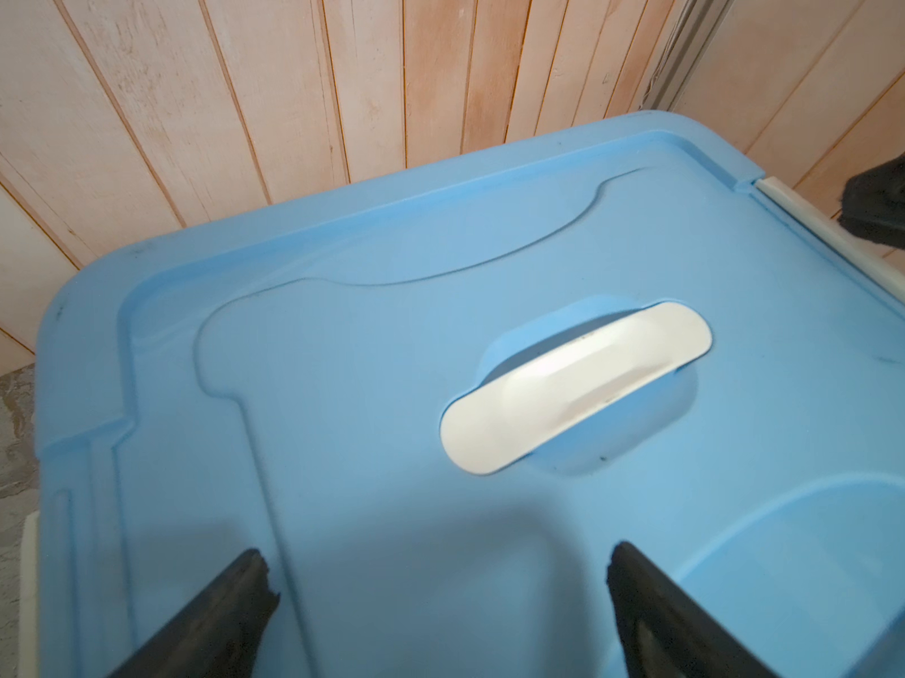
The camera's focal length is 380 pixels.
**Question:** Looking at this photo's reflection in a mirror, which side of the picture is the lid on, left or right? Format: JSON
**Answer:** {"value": "right"}

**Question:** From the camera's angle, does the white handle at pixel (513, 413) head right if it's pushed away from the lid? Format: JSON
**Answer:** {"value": "yes"}

